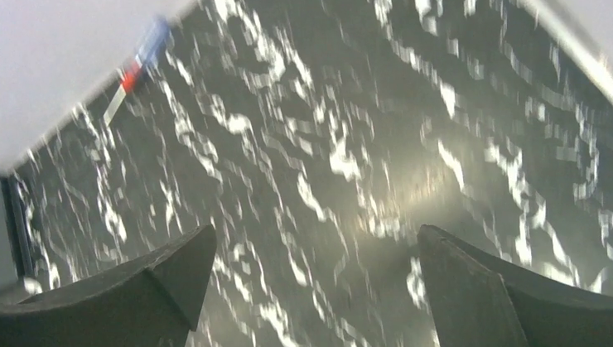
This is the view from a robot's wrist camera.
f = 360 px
> Pixel 159,30 is how far from the camera?
0.480 m
> What is the distance between pixel 348,81 and pixel 576,281, measured point to point?
0.295 m
> What's the distance from my viewpoint to pixel 576,281?
0.308 m
> How far is pixel 348,81 from where the picture was taken?
0.399 m
> Length of the straight line joining pixel 332,320 and pixel 364,330?
0.035 m
> How far is it from pixel 159,30 over to pixel 155,177?
0.192 m
